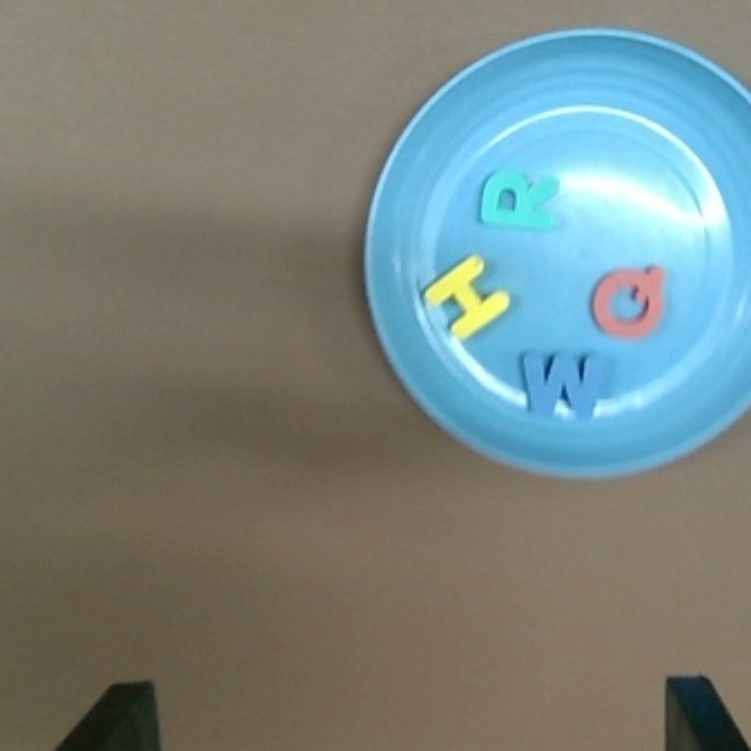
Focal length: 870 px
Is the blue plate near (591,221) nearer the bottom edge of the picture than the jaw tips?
No.

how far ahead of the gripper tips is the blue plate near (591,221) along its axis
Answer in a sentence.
Looking down the gripper's axis, the fingertips are behind the blue plate near (591,221) by 24.7 cm.

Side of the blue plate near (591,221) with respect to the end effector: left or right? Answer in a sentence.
From the hand's current position, the blue plate near (591,221) is to the right.

